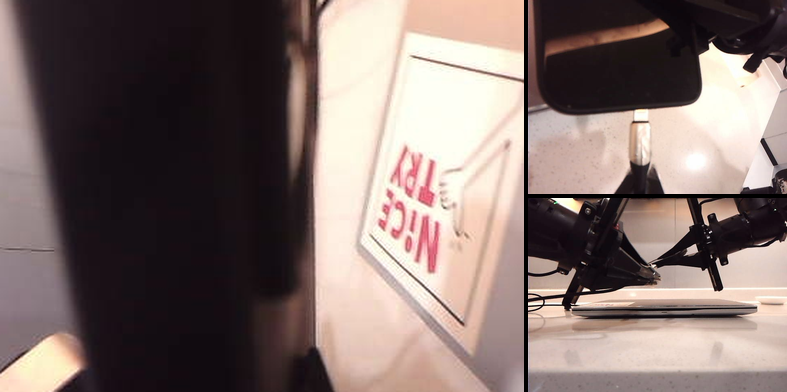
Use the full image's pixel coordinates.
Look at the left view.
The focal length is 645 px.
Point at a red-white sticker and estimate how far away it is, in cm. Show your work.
Pixel: (449, 194)
Endpoints: (411, 301), (478, 46)
Apparent size = sqrt((478 - 411)**2 + (301 - 46)**2) = 264 px
True size ~ 9.2 cm
Depth = focal length * true size / apparent size = 645 * 9.2 / 264 = 22.5 cm
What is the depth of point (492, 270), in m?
0.189
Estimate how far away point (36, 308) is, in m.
1.050
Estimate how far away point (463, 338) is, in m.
0.197
